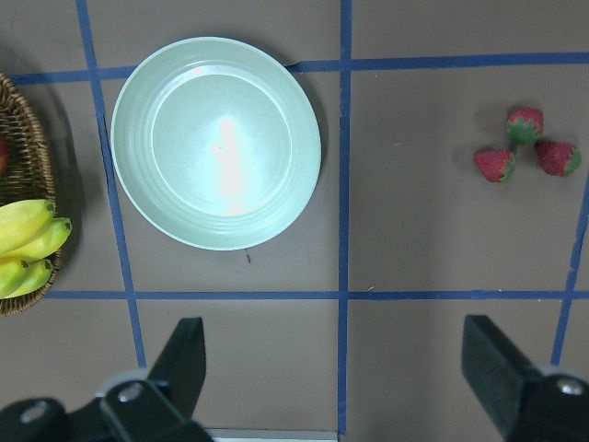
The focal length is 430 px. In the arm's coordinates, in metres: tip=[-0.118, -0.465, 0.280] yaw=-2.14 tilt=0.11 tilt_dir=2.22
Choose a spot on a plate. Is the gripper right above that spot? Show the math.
Plate: at (215, 143)
Going straight down, the gripper lands at: (330, 172)
Error right in the picture: about -0.111 m
Error up in the picture: about 0.030 m
Picture right, in the arm's axes = (cos(yaw), sin(yaw)) = (cos(-2.14), sin(-2.14)) = (-0.539, -0.842)
Picture up, in the arm's axes = (-sin(yaw), cos(yaw)) = (0.842, -0.539)
Move = error right * picture right + error up * picture up = -0.111 * (-0.539, -0.842) + 0.030 * (0.842, -0.539) = (0.085, 0.077) m
New position = tip + move = (-0.118, -0.465) + (0.085, 0.077) = (-0.033, -0.388) m
Distance to move = sqrt(0.085^2 + 0.077^2) = 0.115 m
Lined up (within 0.02 m)? 0.115 >= 0.02, so no
